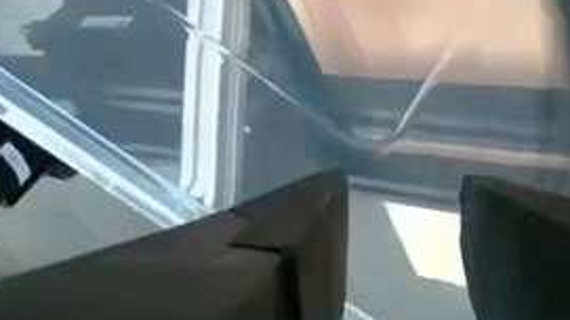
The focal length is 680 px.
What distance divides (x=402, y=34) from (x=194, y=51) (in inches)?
3.59

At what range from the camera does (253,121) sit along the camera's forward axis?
1.060 feet

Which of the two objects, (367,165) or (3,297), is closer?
(3,297)

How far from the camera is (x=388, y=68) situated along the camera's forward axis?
1.020ft

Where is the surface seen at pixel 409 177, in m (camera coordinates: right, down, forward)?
(0.067, 0.009, 0.366)

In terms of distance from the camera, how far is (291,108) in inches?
13.63

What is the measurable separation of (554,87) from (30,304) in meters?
0.259

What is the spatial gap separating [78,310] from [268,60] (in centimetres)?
28.0

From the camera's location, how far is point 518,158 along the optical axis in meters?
0.315

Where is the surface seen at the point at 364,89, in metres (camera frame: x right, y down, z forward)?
(0.039, -0.035, 0.331)

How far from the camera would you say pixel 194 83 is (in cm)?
30.0

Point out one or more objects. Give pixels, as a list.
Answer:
- little open [400,228]

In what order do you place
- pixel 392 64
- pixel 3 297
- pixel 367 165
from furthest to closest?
pixel 367 165
pixel 392 64
pixel 3 297

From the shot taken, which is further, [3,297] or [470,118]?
[470,118]

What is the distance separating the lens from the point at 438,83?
11.92 inches

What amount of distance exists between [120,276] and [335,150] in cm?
31.3

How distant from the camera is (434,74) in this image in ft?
0.984

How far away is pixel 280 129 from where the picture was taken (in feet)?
1.121
